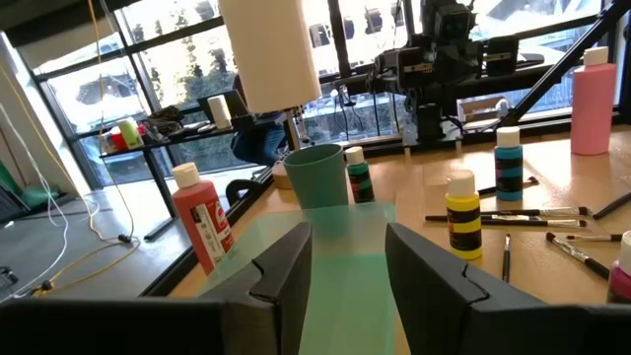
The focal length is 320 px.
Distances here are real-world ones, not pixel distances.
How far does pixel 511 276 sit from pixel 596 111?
1.178 ft

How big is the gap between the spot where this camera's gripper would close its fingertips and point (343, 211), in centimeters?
28.9

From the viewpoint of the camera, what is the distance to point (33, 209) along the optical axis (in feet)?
13.440

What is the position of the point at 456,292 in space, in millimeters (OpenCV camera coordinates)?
(27, 22, 61)

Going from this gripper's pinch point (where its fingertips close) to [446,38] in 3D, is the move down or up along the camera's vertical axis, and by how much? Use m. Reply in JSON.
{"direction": "up", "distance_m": 0.256}

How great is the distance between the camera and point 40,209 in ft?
13.637

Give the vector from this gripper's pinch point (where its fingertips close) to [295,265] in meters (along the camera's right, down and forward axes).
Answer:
(-0.015, 0.000, -0.036)

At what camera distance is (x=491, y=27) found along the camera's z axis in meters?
3.003

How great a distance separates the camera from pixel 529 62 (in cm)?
101.4

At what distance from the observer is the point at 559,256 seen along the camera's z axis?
32.7 centimetres

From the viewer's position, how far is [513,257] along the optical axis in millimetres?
343

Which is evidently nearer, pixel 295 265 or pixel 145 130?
pixel 295 265

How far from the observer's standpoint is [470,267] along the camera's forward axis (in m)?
0.072

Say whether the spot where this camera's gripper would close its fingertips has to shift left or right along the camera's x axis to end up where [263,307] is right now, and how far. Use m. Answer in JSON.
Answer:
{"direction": "left", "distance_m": 0.019}

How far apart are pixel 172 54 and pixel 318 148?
12.434 ft

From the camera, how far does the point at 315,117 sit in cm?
334.4

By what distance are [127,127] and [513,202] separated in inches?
99.03

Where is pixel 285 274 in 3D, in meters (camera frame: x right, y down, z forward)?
(-0.007, 0.020, 0.068)

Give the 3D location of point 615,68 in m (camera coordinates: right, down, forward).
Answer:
(0.438, -0.166, 0.467)

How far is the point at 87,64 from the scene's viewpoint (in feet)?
12.524

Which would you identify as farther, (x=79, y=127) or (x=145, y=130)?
(x=79, y=127)

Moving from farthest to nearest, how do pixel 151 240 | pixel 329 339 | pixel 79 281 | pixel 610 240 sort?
pixel 151 240 > pixel 79 281 > pixel 610 240 > pixel 329 339

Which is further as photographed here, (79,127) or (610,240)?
(79,127)

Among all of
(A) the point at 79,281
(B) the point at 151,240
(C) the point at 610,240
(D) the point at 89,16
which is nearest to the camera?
(C) the point at 610,240

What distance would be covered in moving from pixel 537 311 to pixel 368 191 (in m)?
0.478

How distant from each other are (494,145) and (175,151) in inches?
158.07

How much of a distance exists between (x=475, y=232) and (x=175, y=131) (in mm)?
2556
